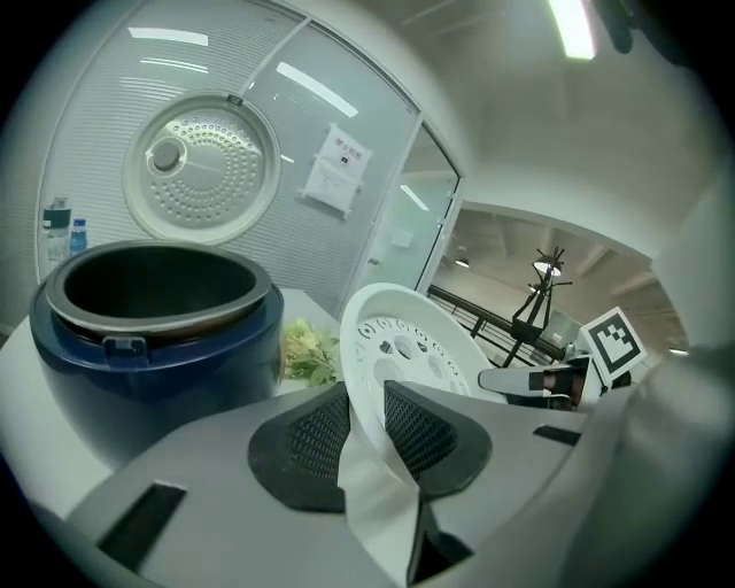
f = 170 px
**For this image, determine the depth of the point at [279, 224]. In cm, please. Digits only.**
88.0

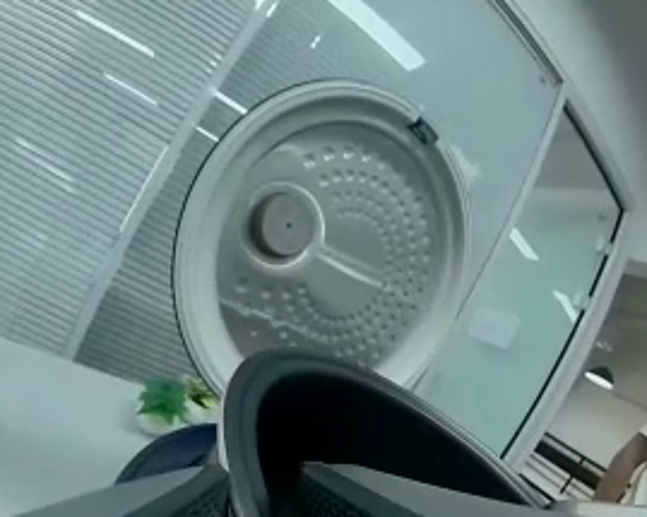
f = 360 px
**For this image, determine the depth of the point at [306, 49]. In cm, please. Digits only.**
93.9

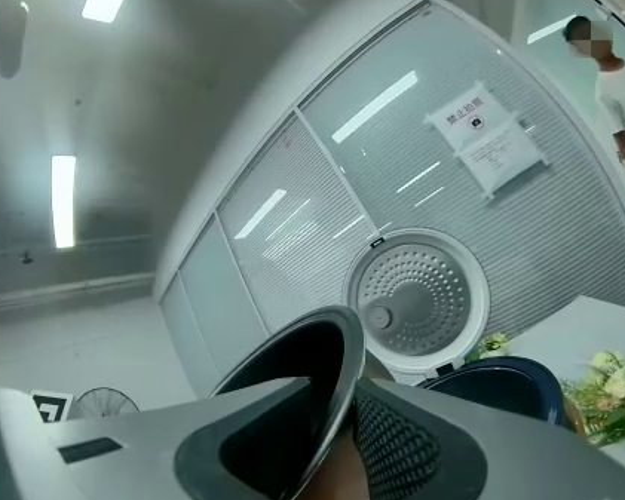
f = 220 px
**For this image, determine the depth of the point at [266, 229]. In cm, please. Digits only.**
157.4

